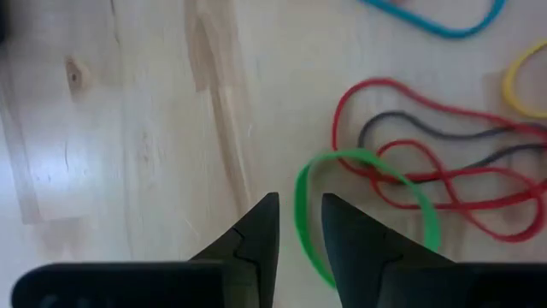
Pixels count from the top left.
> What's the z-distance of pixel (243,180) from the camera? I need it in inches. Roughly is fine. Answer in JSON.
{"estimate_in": 5}
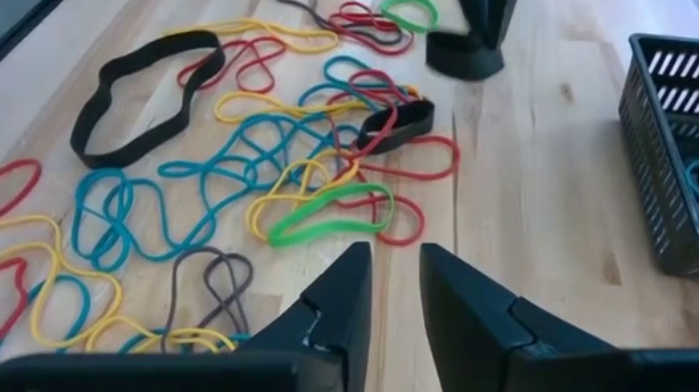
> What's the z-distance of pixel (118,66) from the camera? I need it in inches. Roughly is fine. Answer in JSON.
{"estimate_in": 13}
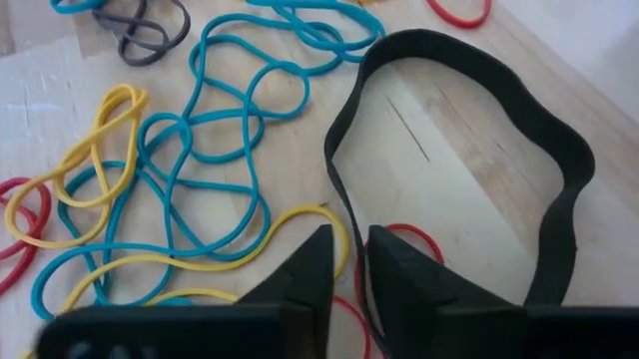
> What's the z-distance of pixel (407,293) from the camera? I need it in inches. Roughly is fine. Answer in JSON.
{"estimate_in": 3}
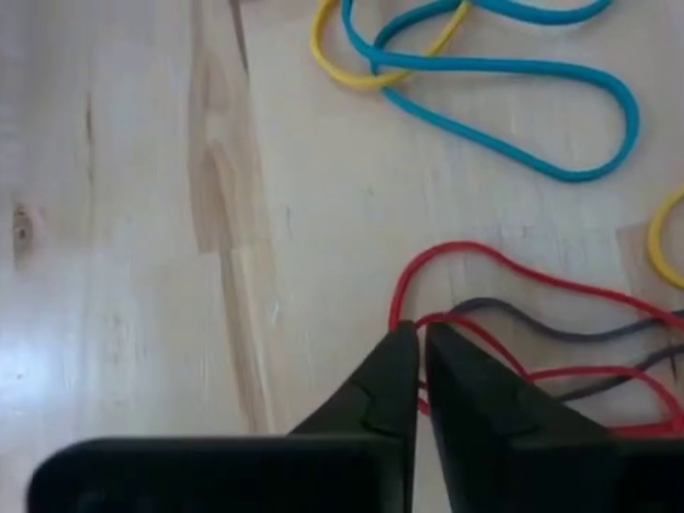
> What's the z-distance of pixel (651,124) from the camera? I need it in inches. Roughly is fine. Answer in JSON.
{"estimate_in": 4}
